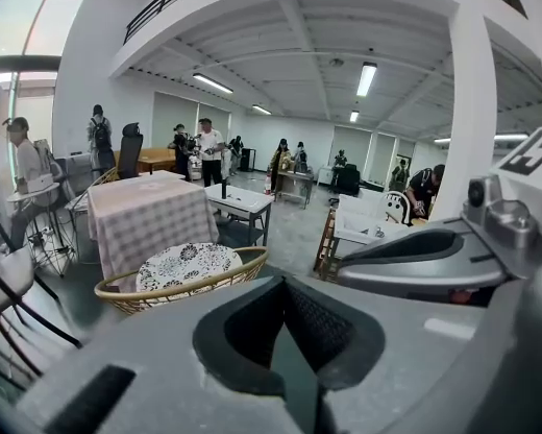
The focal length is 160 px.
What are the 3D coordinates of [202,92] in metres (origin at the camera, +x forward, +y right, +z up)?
(3.932, -2.267, 3.884)

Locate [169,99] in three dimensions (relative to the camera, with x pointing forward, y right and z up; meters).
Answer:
(3.261, -2.890, 3.127)

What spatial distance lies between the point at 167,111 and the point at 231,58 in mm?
2481

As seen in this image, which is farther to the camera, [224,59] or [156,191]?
[224,59]

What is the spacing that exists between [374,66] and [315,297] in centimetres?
260.9

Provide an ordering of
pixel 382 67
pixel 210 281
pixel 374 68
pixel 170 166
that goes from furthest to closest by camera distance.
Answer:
pixel 170 166
pixel 382 67
pixel 374 68
pixel 210 281

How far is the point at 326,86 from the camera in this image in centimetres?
277.7

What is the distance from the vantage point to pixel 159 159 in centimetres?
339.0

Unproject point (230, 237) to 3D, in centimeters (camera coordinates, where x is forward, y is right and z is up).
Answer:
(148.7, -38.1, -19.6)

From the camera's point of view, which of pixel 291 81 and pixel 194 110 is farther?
pixel 194 110

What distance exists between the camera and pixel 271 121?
4941 millimetres

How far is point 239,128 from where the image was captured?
5291 millimetres

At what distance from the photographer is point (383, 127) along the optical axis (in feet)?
13.614

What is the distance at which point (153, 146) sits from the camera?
349.6 cm

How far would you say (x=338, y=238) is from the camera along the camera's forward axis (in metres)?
1.042

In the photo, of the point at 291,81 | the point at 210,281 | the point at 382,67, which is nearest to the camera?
the point at 210,281

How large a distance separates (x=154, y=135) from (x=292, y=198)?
161.43 inches

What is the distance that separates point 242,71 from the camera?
2.673 metres

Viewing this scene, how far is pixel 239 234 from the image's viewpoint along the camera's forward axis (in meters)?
1.543

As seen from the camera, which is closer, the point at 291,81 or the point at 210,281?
the point at 210,281

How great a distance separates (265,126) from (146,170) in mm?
3984

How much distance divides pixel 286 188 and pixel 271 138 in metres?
2.466

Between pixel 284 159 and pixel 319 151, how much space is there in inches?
84.79
